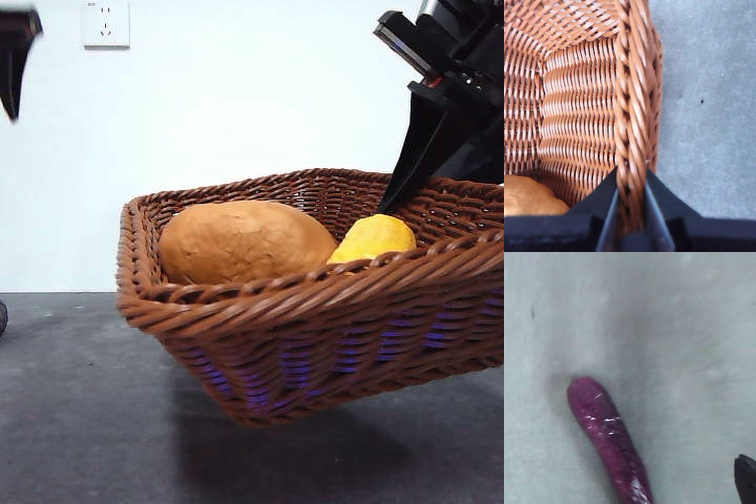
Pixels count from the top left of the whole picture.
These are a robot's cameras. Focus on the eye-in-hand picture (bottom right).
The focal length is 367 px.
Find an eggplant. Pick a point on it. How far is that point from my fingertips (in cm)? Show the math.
Where the fingertips would meet: pixel (611, 468), depth ≈ 13.3 cm
Eggplant: pixel (611, 443), depth ≈ 31.9 cm
Ahead = object depth - fingertip depth = 31.9 - 13.3 = 18.6 cm
Right of the fingertips ≈ -0.1 cm
Down from the fingertips ≈ 1.6 cm
Total distance = sqrt(ahead^2 + right^2 + down^2) = sqrt(18.6^2 + (-0.1)^2 + 1.6^2) = 18.7 cm
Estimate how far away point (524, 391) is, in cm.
37.3
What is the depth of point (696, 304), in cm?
39.5
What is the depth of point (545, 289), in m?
0.404
